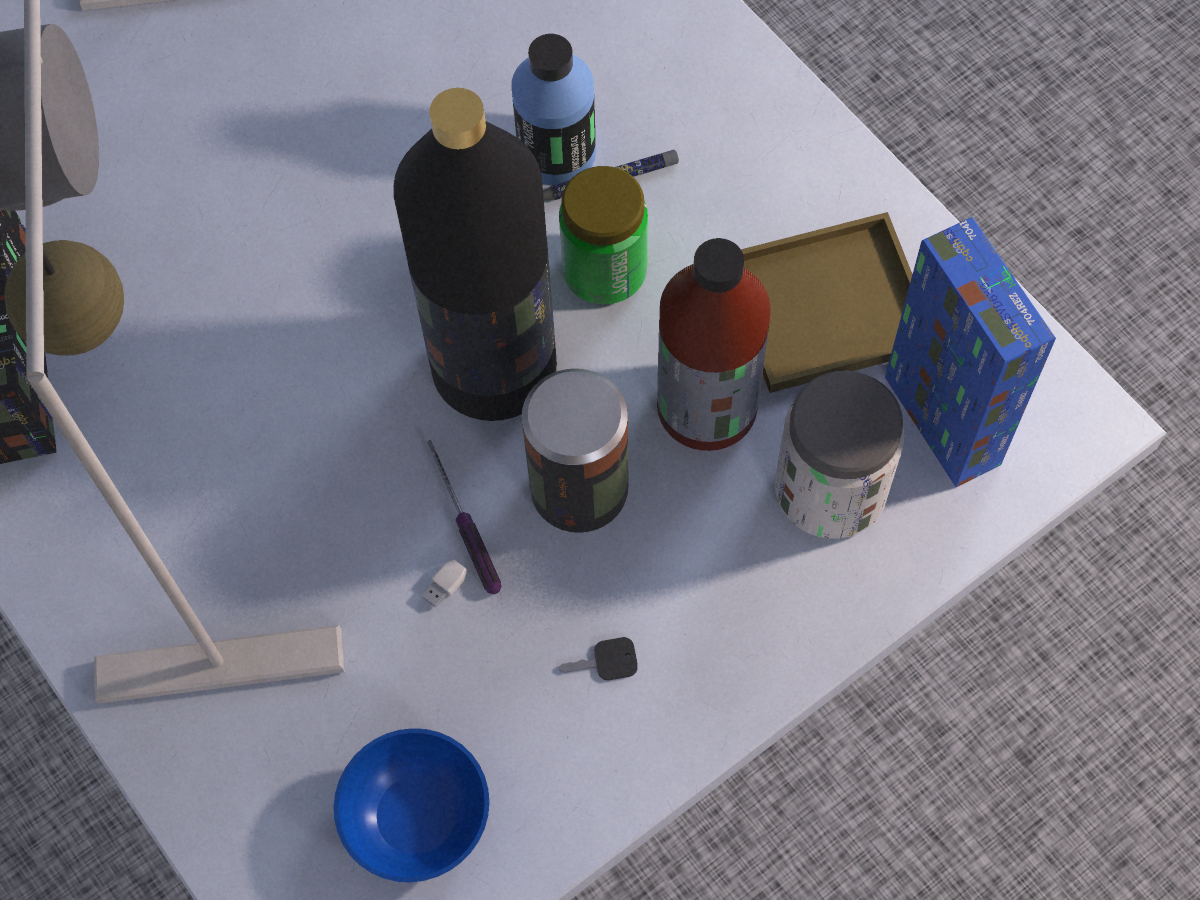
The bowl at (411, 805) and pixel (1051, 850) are 1.09m apart.
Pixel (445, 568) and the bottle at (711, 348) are 0.24m apart.
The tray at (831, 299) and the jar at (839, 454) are 0.20m apart.
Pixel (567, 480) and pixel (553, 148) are 0.28m apart.
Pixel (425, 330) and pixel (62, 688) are 0.33m apart.
